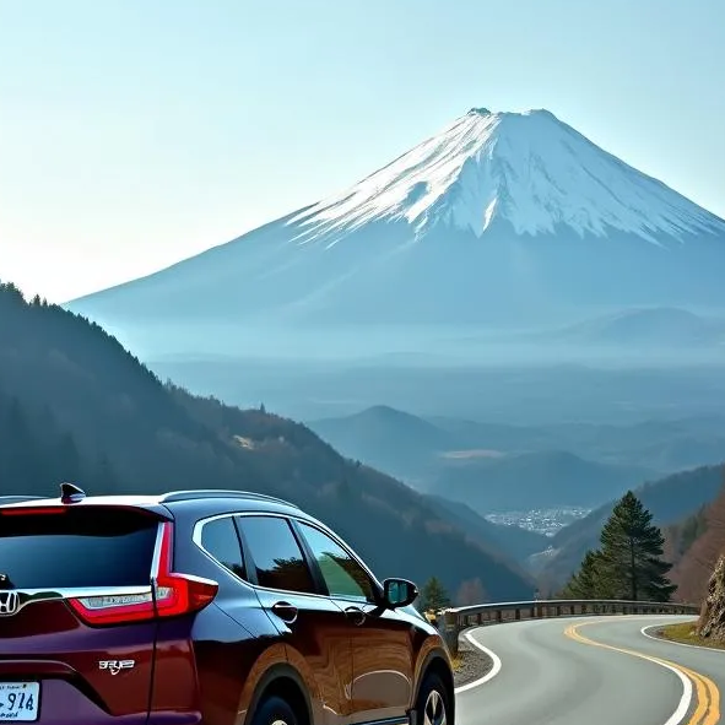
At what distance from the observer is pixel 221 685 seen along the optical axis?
23.6 feet

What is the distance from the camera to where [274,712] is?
7.73 m

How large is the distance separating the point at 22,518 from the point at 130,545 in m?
0.60

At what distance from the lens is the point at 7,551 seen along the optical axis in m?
7.49

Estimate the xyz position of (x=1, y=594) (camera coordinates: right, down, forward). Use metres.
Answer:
(-1.68, 1.08, 7.22)

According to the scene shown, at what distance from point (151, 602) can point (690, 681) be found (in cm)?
1738

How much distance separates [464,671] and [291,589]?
18644 mm

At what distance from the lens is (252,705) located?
744 centimetres

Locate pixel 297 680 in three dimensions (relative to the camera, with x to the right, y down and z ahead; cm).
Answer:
(-34, 164, 800)

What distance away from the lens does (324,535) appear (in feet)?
31.0

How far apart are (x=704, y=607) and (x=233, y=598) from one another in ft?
162

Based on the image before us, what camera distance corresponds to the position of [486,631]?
49.8 m

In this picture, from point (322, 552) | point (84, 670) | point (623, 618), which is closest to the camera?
point (84, 670)

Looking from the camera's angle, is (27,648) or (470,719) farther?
(470,719)

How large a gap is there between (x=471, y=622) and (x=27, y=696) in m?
57.1

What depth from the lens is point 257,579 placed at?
8079mm

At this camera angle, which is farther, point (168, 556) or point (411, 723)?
point (411, 723)

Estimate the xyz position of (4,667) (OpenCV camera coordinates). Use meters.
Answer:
(-1.66, 1.41, 7.14)

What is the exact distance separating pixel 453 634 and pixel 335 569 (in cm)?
2259

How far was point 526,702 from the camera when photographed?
18716mm

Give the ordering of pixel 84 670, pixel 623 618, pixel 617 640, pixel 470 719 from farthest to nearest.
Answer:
pixel 623 618 → pixel 617 640 → pixel 470 719 → pixel 84 670

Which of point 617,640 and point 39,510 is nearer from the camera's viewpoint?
point 39,510

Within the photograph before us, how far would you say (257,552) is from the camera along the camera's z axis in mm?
8280
